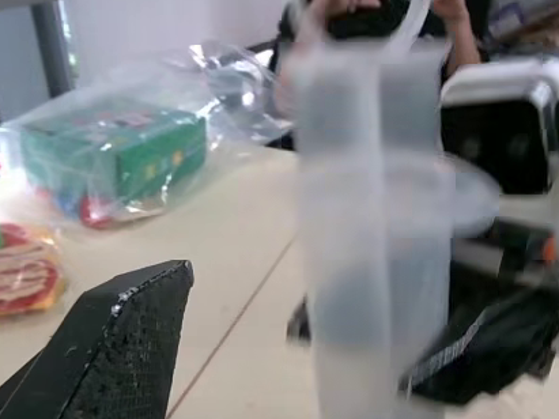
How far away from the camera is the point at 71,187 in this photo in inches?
21.87

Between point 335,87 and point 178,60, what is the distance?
0.666 metres

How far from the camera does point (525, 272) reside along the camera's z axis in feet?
0.548

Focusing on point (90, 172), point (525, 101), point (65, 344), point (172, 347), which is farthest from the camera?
point (90, 172)

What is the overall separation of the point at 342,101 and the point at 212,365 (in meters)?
0.330

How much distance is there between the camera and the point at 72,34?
0.975 metres

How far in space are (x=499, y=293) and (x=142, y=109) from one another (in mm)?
568

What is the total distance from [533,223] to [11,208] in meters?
0.544

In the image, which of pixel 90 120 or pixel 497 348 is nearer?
pixel 497 348

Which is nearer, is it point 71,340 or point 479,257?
point 71,340

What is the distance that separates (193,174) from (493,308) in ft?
1.788

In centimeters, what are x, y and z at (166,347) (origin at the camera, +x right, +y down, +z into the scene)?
(-1.8, 2.3, 8.9)

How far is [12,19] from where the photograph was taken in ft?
3.106

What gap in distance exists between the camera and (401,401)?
0.131m

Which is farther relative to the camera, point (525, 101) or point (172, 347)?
point (525, 101)

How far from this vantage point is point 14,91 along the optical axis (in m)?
1.003

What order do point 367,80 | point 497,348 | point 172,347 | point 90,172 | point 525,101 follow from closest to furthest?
point 172,347 < point 367,80 < point 497,348 < point 525,101 < point 90,172

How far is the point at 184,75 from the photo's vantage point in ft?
2.386

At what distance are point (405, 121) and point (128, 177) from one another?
0.484m

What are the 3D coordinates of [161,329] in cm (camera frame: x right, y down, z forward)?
(-1.9, 1.9, 8.7)

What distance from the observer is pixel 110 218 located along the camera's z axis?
557 mm

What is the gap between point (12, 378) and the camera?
0.065m

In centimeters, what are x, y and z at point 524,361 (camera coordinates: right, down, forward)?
(6.9, 4.3, 14.3)
